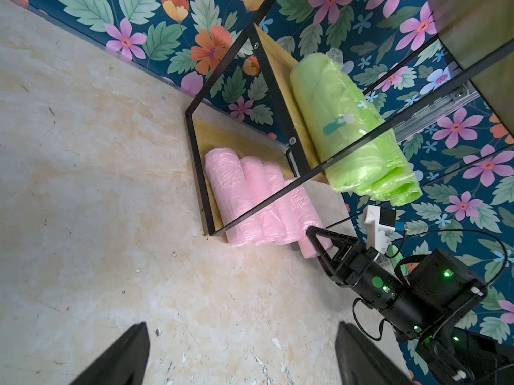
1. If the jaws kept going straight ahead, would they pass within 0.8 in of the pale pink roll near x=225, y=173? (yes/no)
No
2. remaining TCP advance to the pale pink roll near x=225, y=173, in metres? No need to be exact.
0.25 m
